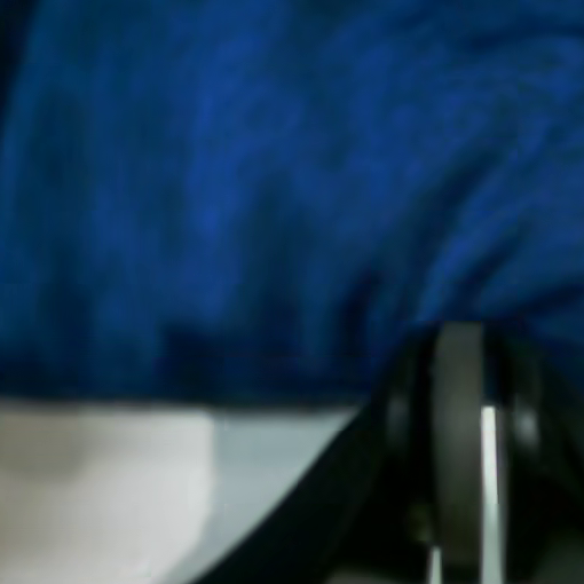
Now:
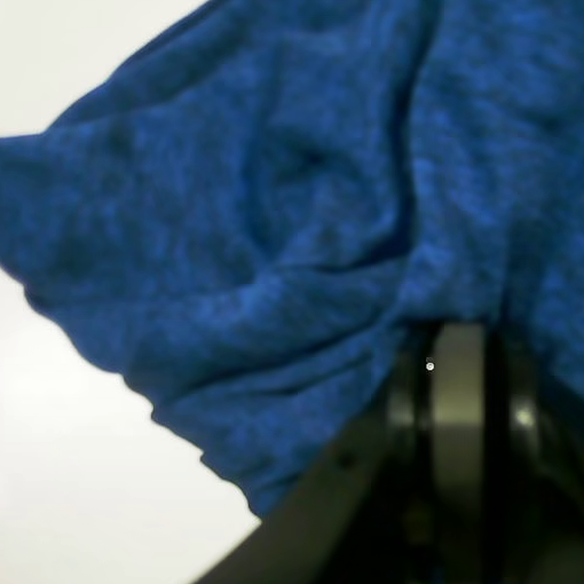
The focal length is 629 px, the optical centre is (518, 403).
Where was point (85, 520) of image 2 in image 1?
out of view
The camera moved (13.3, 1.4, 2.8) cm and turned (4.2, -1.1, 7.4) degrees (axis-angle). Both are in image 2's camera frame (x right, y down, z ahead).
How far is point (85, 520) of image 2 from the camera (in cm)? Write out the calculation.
Match in image 1: out of view, so can't triangulate
Estimated depth ≈ 12.7 cm
